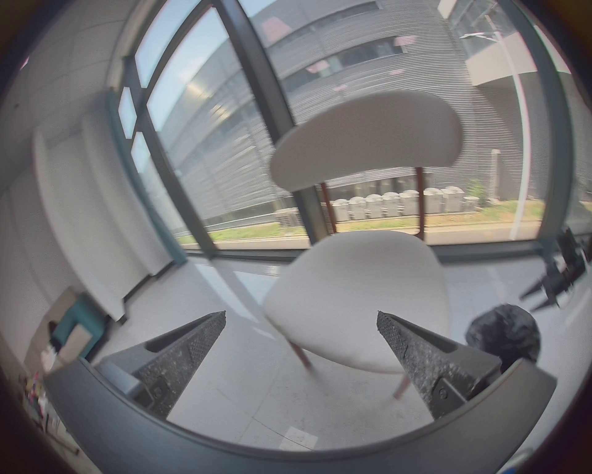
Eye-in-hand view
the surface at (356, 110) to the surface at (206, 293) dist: 156 cm.
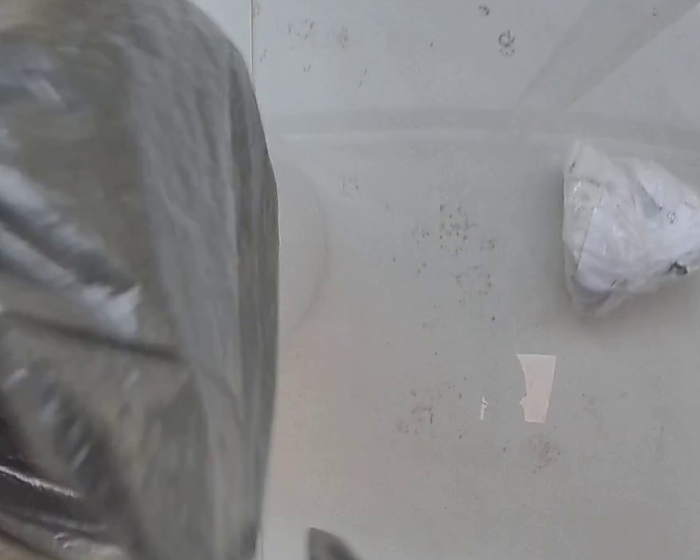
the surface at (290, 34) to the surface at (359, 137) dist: 10 cm.
